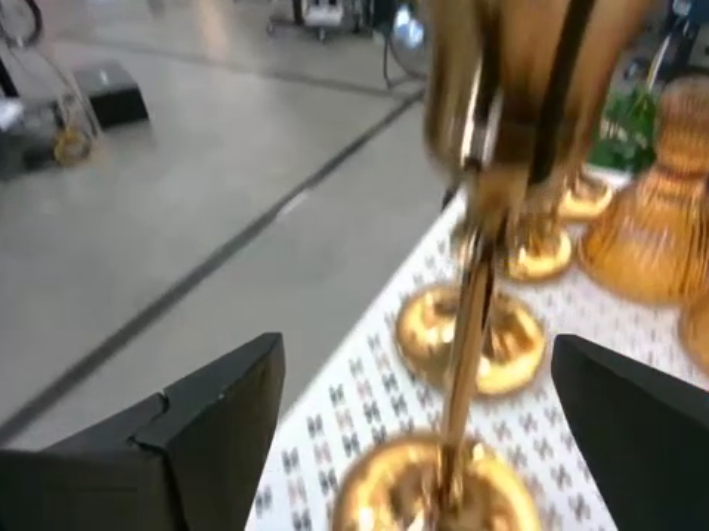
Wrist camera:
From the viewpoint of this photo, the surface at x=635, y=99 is 49.4cm away.
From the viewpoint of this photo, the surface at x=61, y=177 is 241.2cm away.
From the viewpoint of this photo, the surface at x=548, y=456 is 17.1cm away.
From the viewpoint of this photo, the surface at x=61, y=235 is 203.0cm away.
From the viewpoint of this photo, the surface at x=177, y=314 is 165.2cm away.
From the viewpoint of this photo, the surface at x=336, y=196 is 218.8cm away.
